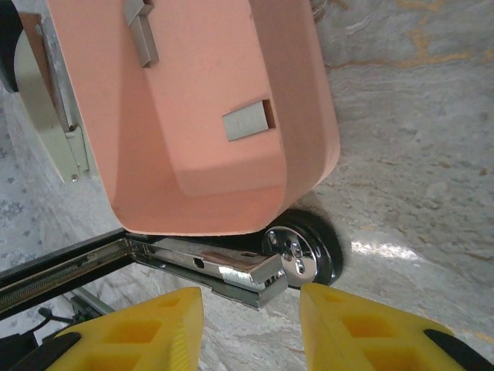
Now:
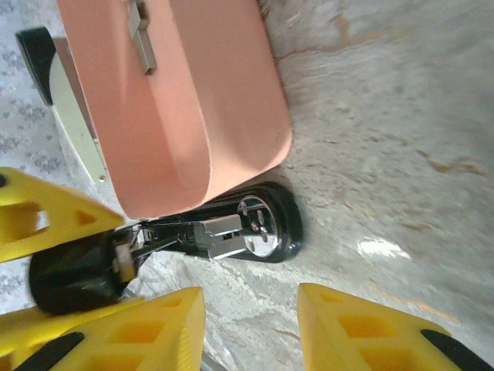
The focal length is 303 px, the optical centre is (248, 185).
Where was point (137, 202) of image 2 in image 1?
[135, 213]
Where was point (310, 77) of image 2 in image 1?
[370, 92]
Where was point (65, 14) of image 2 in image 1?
out of view
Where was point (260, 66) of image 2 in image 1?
[317, 76]
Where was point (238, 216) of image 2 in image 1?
moved
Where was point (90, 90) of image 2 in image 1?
[80, 81]
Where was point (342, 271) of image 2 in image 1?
[384, 295]
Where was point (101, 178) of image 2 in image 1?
[73, 178]
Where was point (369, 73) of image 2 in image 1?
[448, 95]
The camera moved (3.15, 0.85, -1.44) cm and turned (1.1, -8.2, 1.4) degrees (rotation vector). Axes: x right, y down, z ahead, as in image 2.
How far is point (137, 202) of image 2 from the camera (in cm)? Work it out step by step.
Same point in image 1: (135, 213)
Lens distortion: small
With the camera's turn undone = (135, 213) rotated by (-1.1, 8.2, -1.4) degrees = (183, 220)
Parallax in x = 183 - 137 = 46 px
Pixels from centre = 183 - 248 = -65 px
Depth = (focal length * move right - pixels from centre * move ahead) / parallax = (303 * 3.15 - (-65) * (-1.44)) / 46 = (954.45 - 93.6) / 46 = 860.85 / 46 = 18.7 cm
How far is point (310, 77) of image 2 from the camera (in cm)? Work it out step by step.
Same point in image 1: (370, 92)
Lens distortion: small
With the camera's turn undone = (370, 92) rotated by (-1.1, 8.2, -1.4) degrees = (420, 88)
Parallax in x = 420 - 310 = 110 px
Pixels from centre = 420 - 248 = 172 px
Depth = (focal length * move right - pixels from centre * move ahead) / parallax = (303 * 3.15 - 172 * (-1.44)) / 110 = (954.45 - (-247.68)) / 110 = 1202.13 / 110 = 10.9 cm
